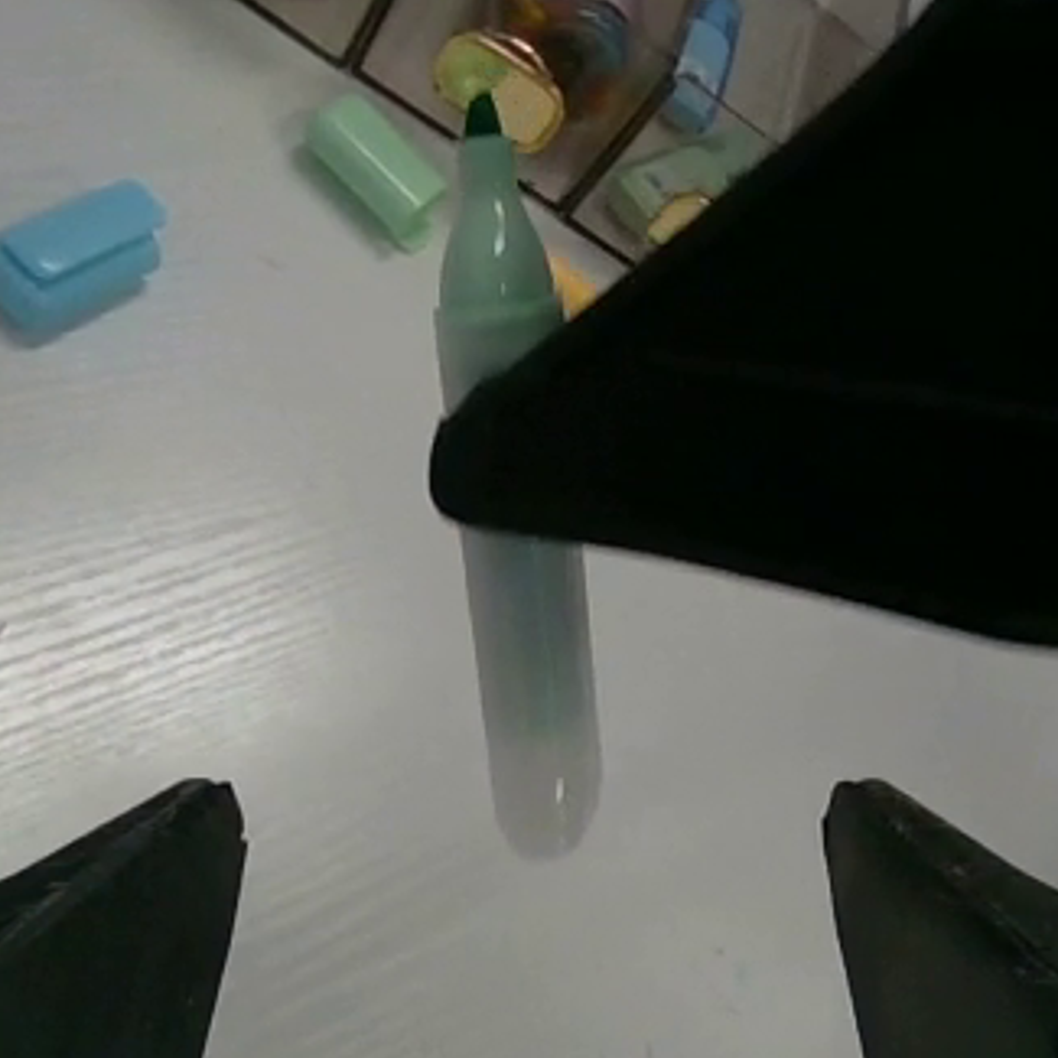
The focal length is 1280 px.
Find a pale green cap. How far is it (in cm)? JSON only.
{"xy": [375, 167], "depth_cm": 35.2}
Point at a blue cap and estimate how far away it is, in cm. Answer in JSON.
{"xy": [66, 252], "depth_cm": 28.9}
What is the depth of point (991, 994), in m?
0.092
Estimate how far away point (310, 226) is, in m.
0.353
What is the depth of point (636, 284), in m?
0.144
